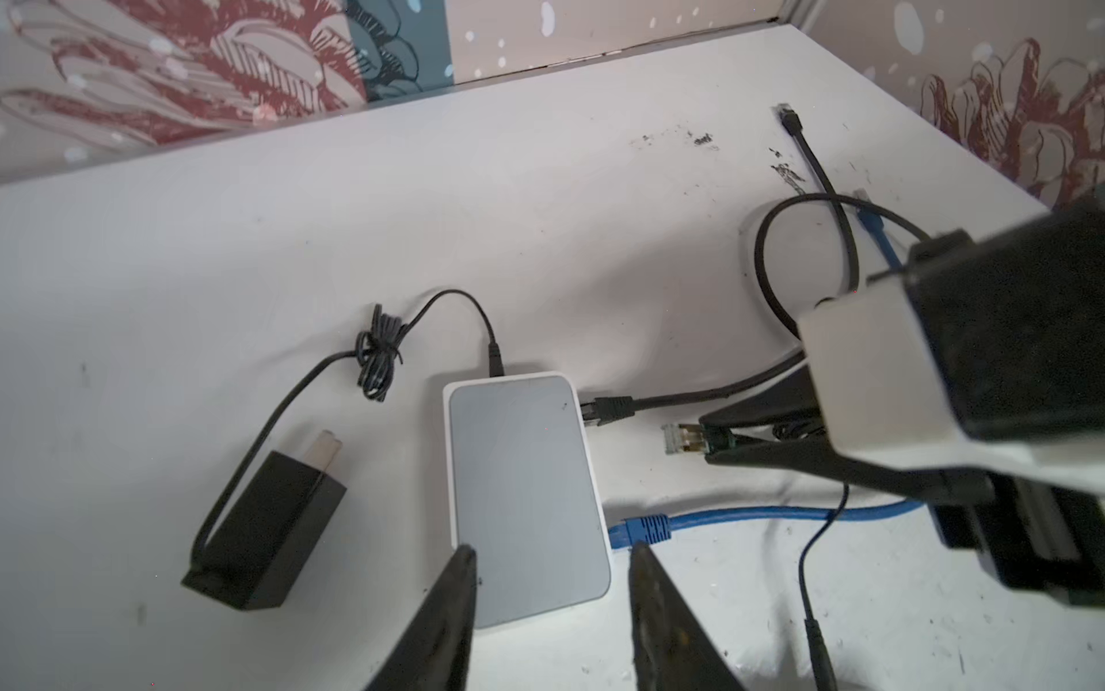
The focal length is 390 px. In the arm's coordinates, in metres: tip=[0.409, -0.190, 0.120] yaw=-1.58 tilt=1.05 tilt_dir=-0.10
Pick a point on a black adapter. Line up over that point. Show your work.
Black adapter: pixel (255, 555)
Where the gripper would land: (516, 580)
Gap right in the image ≈ -0.099 m
Gap up in the image ≈ 0.008 m
Image right, in the arm's axes = (cos(yaw), sin(yaw)) = (cos(-1.58), sin(-1.58)) = (-0.009, -1.000)
Image up, in the arm's axes = (-sin(yaw), cos(yaw)) = (1.000, -0.009)
Move = gap right × image right + gap up × image up = -0.099 × (-0.009, -1.000) + 0.008 × (1.000, -0.009) = (0.009, 0.099) m
New position = tip + move = (0.409, -0.190) + (0.009, 0.099) = (0.418, -0.091) m
Distance to move = √(0.009² + 0.099²) = 0.099 m
Lined up to begin with (within 0.02 m)? 0.099 ≥ 0.02, so no
